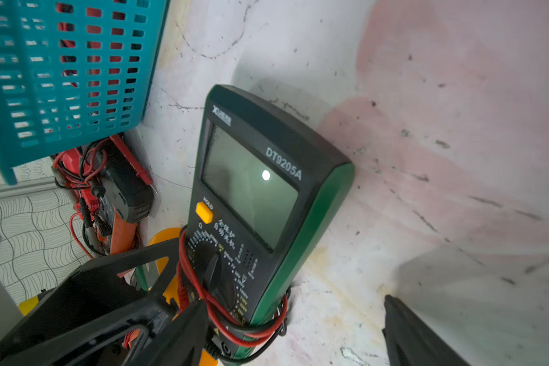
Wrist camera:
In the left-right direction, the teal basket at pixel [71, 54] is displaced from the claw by 14.5 cm to the left.
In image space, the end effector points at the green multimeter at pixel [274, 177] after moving up.
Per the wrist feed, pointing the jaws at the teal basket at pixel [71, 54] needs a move up.
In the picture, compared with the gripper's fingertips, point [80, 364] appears lower.
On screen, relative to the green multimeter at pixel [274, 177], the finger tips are lower.
